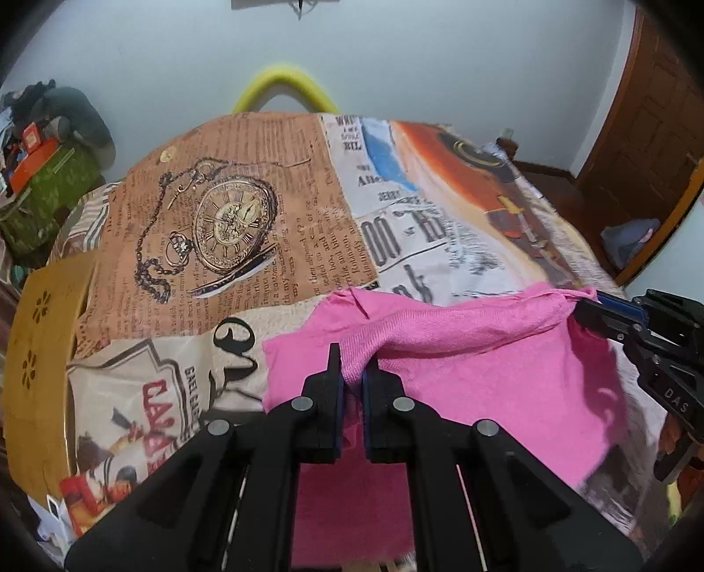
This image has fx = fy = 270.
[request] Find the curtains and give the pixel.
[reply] This photo doesn't show any curtains.
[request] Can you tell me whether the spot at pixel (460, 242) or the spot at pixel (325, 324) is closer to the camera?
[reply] Going with the spot at pixel (325, 324).
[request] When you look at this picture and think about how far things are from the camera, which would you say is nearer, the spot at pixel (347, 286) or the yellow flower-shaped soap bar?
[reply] I can't find the yellow flower-shaped soap bar in this picture.
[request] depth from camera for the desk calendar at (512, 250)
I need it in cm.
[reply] I don't see any desk calendar in this image.
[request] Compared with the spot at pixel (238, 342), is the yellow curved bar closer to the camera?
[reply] nope
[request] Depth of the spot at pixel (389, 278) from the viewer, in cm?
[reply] Around 25.4 cm.
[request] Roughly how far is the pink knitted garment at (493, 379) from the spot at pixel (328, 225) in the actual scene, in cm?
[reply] Best guess: 23.6 cm.
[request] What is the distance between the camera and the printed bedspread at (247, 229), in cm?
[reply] Around 31.0 cm.
